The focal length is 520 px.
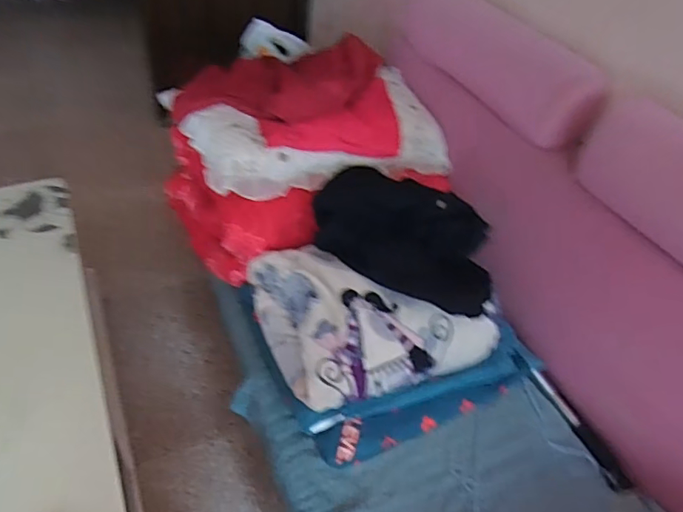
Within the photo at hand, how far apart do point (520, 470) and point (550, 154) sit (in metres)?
0.64

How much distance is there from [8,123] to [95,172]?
0.36 metres

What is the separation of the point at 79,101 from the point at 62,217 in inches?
52.98

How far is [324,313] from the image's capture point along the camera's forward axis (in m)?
1.00

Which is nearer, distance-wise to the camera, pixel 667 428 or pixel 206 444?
pixel 667 428

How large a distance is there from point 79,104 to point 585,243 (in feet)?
7.16

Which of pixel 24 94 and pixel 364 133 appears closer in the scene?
pixel 364 133

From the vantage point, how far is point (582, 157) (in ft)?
3.46

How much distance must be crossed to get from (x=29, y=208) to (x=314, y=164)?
2.294 feet

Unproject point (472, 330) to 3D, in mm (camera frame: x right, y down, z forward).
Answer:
(257, 146, 1035)

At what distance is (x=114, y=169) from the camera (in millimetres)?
2222

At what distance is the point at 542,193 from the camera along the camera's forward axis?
114.6cm

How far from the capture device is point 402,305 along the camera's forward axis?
103.0 centimetres

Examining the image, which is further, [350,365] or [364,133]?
[364,133]

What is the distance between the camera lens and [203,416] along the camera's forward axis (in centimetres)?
138.6

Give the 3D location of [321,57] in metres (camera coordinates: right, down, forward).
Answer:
(-0.053, -0.518, 1.360)

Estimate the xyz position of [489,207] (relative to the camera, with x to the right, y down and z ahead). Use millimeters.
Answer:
(354, -116, 1262)

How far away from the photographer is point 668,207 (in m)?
0.91

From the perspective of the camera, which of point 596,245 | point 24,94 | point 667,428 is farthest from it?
point 24,94

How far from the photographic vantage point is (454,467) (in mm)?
996

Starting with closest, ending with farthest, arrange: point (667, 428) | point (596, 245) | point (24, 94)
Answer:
point (667, 428), point (596, 245), point (24, 94)

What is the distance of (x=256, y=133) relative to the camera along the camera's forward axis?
120.6 cm

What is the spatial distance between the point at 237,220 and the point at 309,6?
143.0 cm
